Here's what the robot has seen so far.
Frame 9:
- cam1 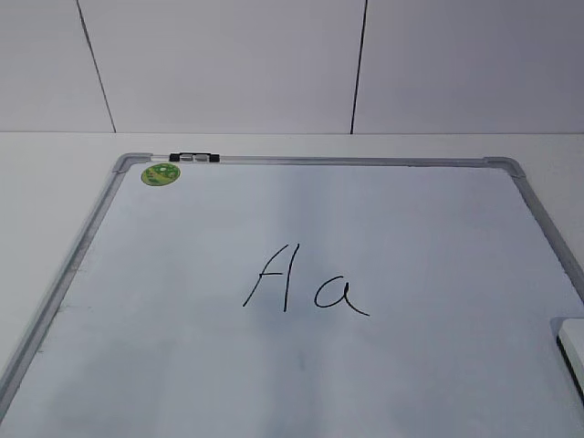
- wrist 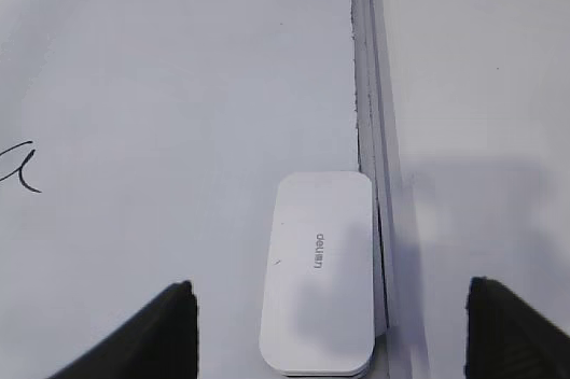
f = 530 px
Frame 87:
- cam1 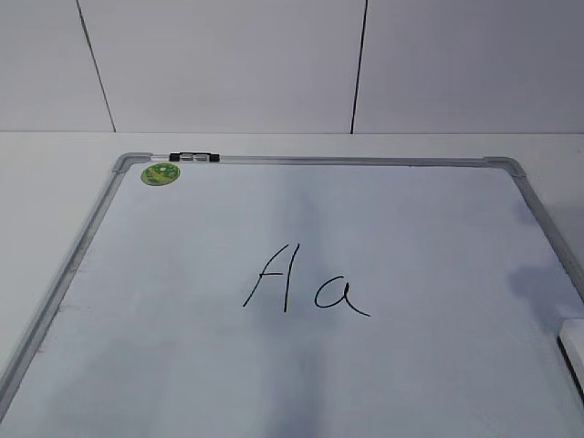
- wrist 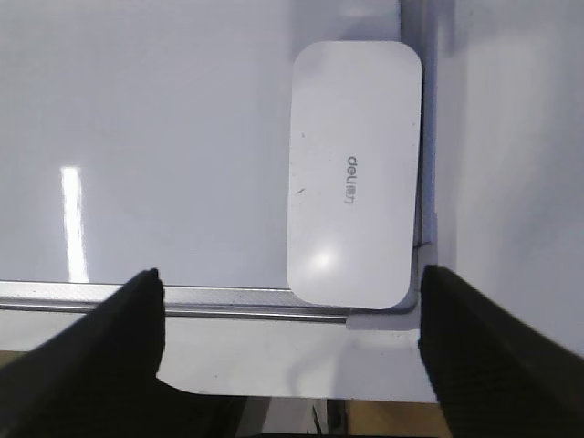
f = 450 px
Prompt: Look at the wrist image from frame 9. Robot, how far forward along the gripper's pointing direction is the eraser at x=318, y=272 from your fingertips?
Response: approx. 6.2 inches

